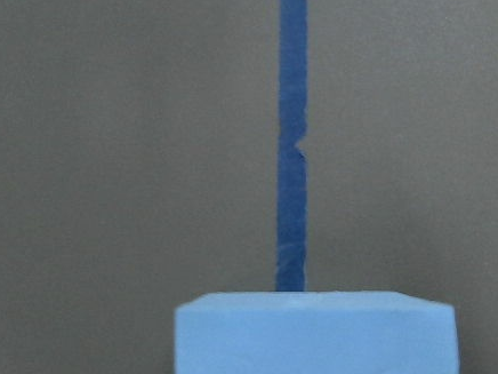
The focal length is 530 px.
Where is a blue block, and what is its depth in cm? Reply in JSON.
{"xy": [279, 369], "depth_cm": 10.9}
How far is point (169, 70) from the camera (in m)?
0.18
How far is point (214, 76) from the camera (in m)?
0.18
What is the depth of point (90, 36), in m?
0.18
